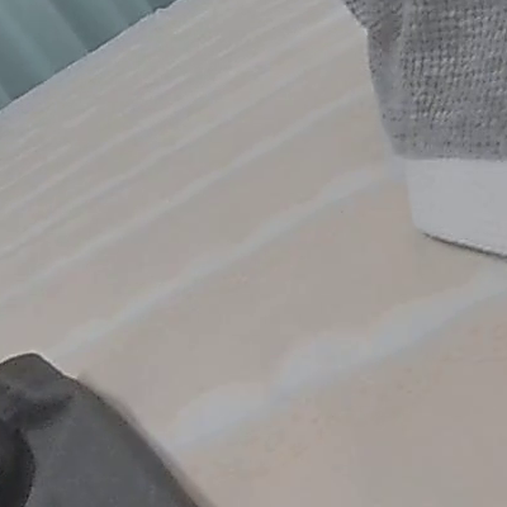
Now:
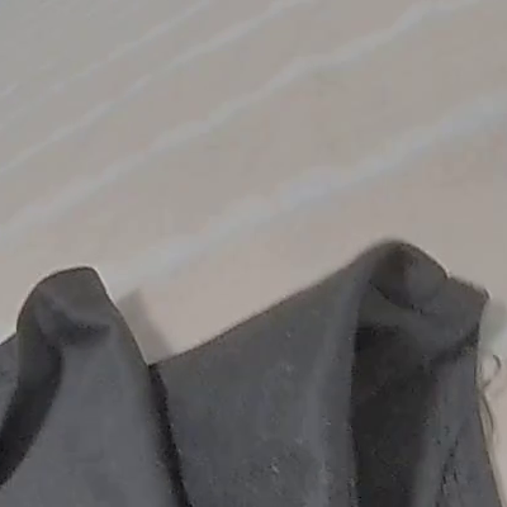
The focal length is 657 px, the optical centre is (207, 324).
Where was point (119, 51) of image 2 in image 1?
hidden
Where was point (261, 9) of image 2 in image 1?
[266, 354]
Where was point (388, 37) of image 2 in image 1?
out of view
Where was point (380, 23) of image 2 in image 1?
out of view
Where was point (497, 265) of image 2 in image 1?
out of view
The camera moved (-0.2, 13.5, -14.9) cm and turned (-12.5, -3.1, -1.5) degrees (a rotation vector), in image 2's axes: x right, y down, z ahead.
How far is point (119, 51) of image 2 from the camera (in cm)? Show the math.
Same point in image 1: hidden, so can't triangulate
Depth ≈ 40.5 cm
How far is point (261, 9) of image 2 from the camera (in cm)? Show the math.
Same point in image 1: (266, 354)
Lens distortion: too large to triangulate
Depth ≈ 32.5 cm
